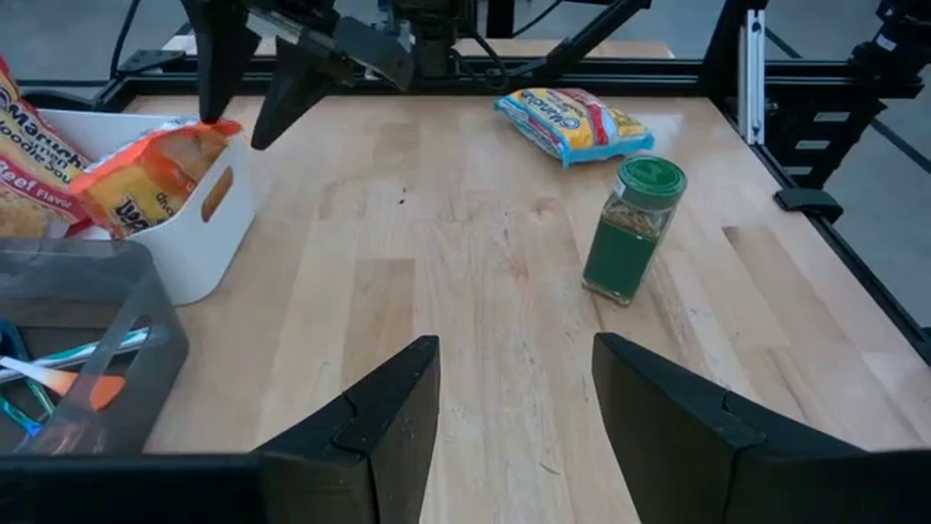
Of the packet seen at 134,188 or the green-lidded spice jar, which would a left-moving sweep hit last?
the packet
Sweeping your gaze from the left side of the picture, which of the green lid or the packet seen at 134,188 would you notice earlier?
the packet
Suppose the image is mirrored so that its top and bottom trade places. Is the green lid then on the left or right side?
right
